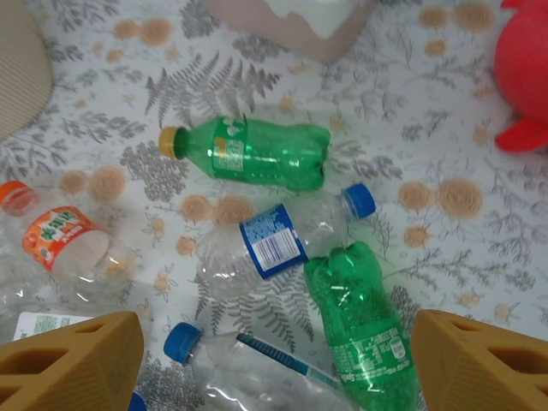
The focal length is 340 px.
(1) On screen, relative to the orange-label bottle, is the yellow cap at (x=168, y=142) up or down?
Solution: up
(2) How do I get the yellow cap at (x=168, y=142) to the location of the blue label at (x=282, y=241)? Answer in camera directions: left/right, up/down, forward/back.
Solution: right 107 mm; down 88 mm; back 49 mm
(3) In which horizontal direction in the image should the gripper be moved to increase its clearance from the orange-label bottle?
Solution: right
